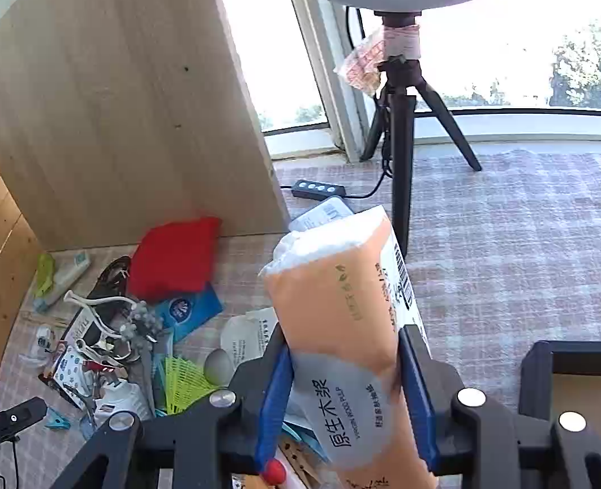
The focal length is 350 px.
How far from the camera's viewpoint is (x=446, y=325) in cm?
27.9

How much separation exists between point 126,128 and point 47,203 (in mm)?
269

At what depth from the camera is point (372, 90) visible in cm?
27.5

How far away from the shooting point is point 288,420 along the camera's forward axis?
25.3 centimetres

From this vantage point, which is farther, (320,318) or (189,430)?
(320,318)

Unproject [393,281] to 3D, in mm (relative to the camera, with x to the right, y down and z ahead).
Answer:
(29, 12, 109)

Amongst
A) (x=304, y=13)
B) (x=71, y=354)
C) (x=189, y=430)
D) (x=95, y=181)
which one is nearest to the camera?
(x=189, y=430)

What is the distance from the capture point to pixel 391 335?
0.332 feet

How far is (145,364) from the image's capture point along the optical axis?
1.099 feet

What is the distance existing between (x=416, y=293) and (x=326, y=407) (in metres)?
0.222

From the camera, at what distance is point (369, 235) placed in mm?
102

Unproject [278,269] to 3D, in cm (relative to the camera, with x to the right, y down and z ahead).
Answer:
(-0.7, 0.8, 10.4)

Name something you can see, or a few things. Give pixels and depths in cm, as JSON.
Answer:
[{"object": "black container", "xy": [538, 374], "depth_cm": 18.6}, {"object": "orange tissue pack", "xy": [346, 346], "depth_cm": 10.1}]

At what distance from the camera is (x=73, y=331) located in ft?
1.319

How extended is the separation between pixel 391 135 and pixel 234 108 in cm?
14.9

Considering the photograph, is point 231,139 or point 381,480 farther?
point 231,139

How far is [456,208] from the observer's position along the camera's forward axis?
349mm

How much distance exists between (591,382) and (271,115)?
0.495 meters
